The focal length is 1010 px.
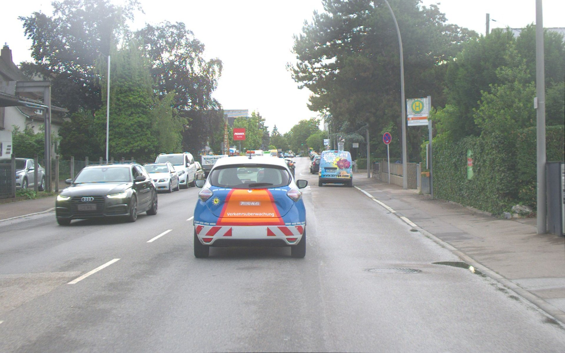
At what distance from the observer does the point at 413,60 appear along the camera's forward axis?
5232cm

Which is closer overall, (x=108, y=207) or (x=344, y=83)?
(x=108, y=207)

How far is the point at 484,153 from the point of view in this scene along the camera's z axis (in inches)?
1034

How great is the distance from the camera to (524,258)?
49.7 feet

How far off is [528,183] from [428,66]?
99.4 feet

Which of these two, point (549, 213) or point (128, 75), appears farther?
point (128, 75)

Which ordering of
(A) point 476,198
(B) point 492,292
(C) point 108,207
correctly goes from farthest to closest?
1. (A) point 476,198
2. (C) point 108,207
3. (B) point 492,292

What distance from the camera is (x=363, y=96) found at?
53.7 metres

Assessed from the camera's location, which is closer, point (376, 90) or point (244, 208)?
point (244, 208)

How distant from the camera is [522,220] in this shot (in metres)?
21.7

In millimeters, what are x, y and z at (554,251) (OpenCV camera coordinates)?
(4281, 1216, 15775)

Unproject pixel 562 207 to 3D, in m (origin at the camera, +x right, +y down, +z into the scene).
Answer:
(5.04, 0.61, 18.02)

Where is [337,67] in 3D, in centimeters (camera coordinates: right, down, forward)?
(315, -576, 5545)

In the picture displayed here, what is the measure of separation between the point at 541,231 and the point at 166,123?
46.3 metres

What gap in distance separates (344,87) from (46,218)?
30.3m

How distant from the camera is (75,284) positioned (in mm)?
12018

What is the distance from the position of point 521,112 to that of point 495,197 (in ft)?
8.35

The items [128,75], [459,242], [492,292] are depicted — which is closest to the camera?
[492,292]

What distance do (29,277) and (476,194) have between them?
682 inches

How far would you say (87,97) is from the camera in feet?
261

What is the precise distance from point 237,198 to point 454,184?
60.7ft

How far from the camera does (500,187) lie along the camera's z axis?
23718mm

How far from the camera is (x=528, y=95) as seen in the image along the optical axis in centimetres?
2315
